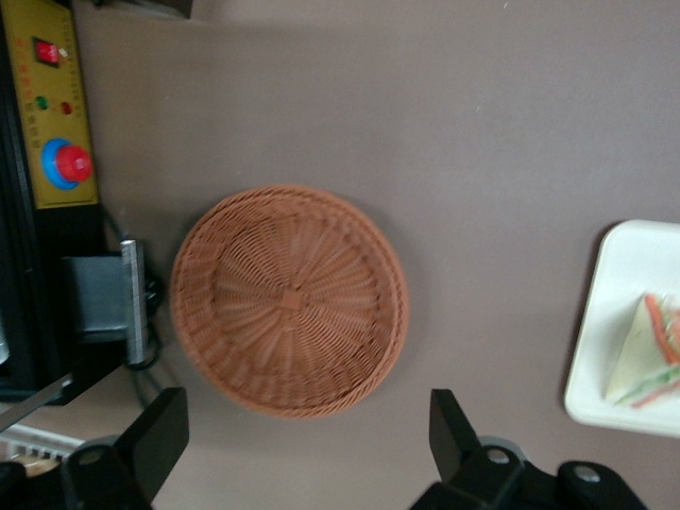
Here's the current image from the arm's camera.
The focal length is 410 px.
Camera-to-point at (100, 301) range? ~0.515 metres
Nearer to camera: the point at (138, 372), or the point at (606, 66)? the point at (606, 66)
Is the point at (580, 473) nearer to the camera than the point at (553, 194), or the other way round? the point at (580, 473)
Tell me if the point at (316, 370) is nearer to the camera than 0.93 metres. yes
Let me know the depth of the point at (499, 202). ~0.499 metres
Could you work out the distance between the point at (100, 301) and the point at (553, 194)? ~0.572 metres
Give an estimate of the distance between the point at (606, 66) and the point at (138, 372). ~0.716 metres
How distant is the point at (499, 202) from the point at (316, 370)? ~0.318 metres
